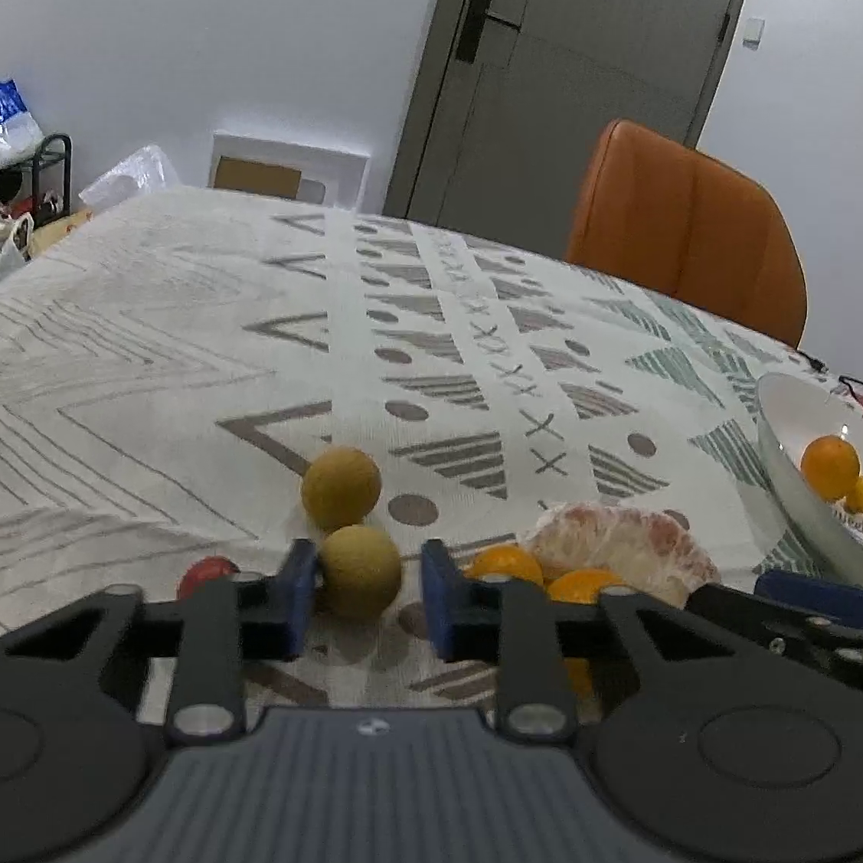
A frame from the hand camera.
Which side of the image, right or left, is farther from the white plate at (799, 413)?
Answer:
left
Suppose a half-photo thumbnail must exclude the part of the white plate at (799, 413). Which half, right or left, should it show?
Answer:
left
